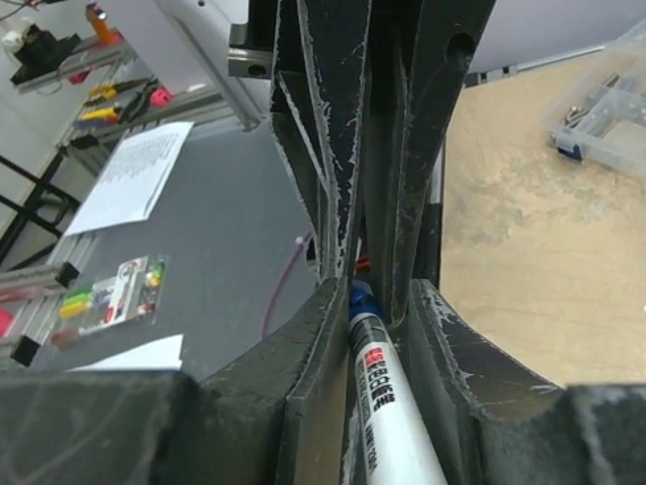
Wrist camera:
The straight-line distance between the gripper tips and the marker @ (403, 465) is 7.3 cm.
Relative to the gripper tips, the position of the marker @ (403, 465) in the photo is lower.
